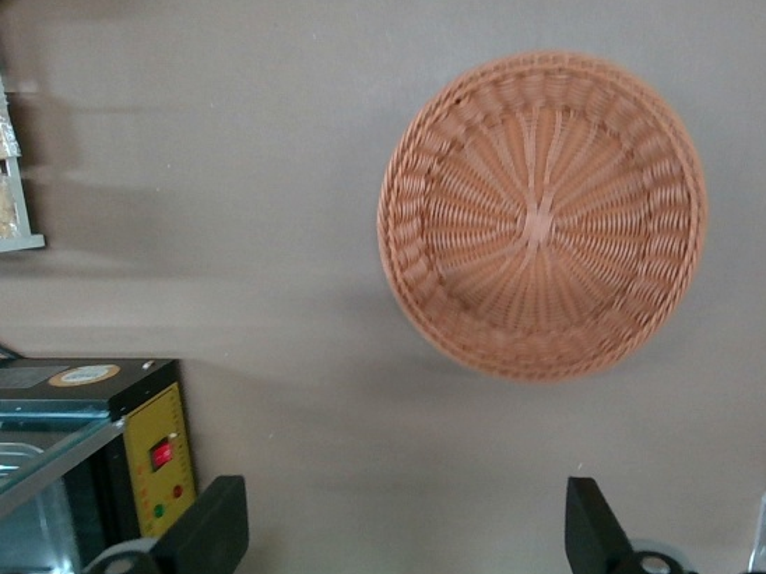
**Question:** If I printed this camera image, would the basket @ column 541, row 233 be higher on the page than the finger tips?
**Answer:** Yes

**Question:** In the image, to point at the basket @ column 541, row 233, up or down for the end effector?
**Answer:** Up

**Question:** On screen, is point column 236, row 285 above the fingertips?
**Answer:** Yes

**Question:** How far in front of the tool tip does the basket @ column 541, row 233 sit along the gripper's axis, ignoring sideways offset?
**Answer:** 380 mm

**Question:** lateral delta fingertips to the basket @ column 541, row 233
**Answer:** Right: 102 mm

